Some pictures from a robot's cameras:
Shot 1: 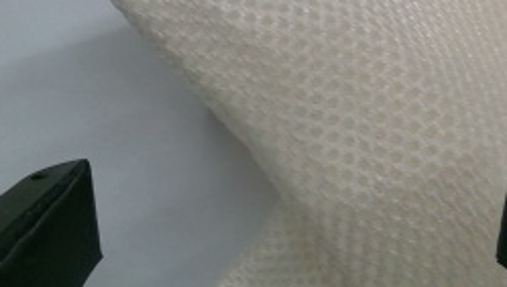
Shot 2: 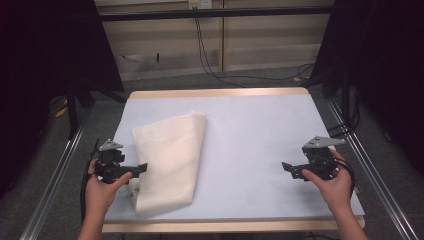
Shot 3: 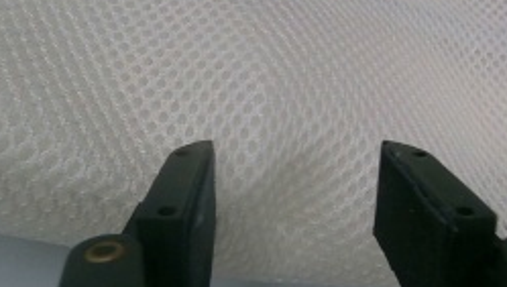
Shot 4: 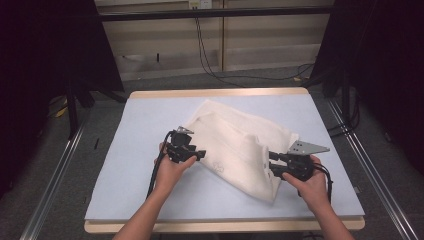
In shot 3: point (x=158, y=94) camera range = 0.137 m
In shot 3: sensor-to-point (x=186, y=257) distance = 0.072 m
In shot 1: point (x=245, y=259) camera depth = 0.154 m
